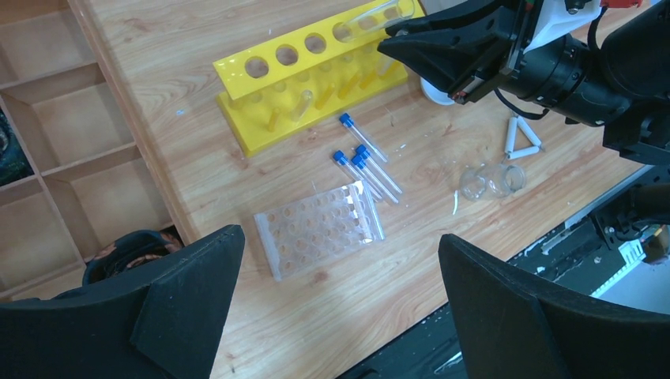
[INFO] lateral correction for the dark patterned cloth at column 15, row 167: left
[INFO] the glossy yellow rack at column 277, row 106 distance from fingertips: 283mm
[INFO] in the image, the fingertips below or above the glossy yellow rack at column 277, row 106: below
